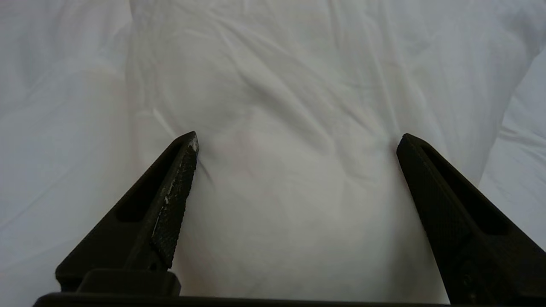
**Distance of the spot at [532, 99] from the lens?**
34.5 cm

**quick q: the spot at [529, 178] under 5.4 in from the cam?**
no

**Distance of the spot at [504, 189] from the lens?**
27.0 cm

